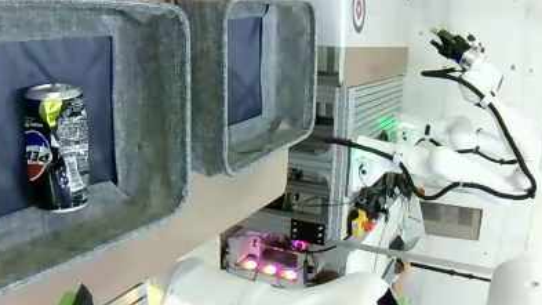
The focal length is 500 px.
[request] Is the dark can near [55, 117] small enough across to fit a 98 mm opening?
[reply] Yes.
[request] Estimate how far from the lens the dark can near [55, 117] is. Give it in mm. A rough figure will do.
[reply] 423 mm from the camera.
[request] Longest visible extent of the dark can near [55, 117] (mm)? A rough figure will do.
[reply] My estimate is 114 mm.
